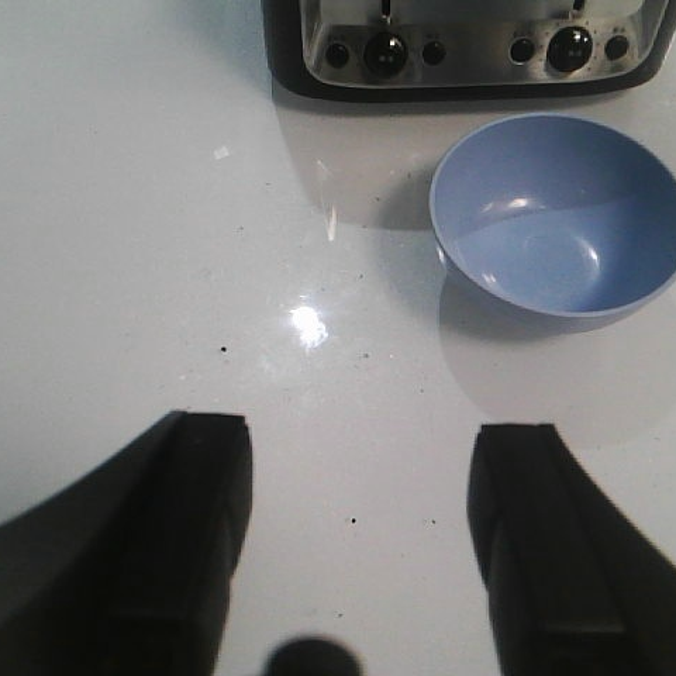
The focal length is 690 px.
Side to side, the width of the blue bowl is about 13.3 cm.
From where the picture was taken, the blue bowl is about 41.7 cm away.
